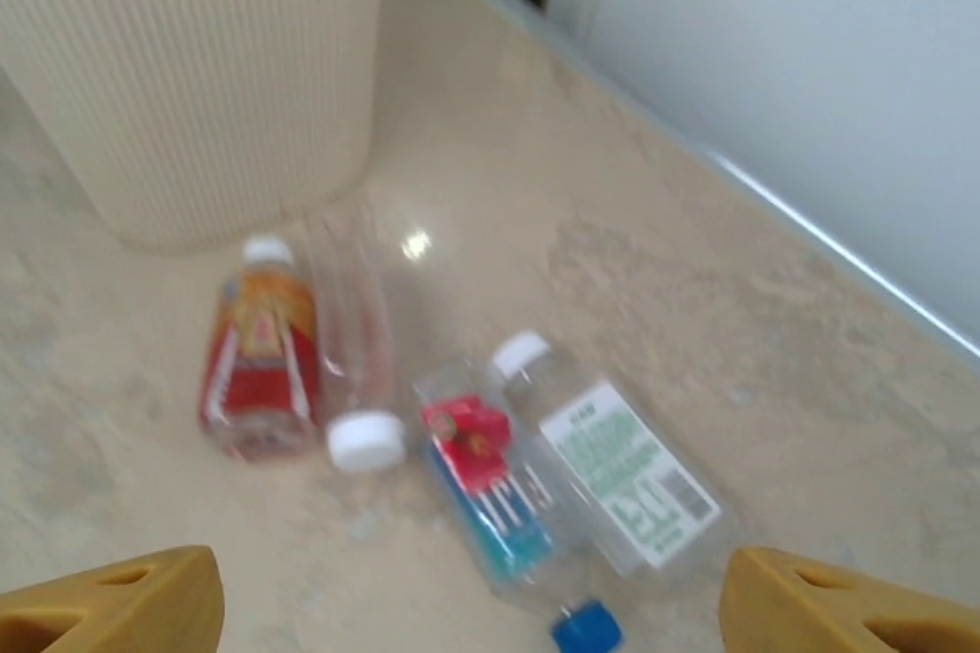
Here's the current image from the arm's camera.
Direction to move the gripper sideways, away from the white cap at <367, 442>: right.
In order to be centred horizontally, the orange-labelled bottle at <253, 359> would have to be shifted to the right.
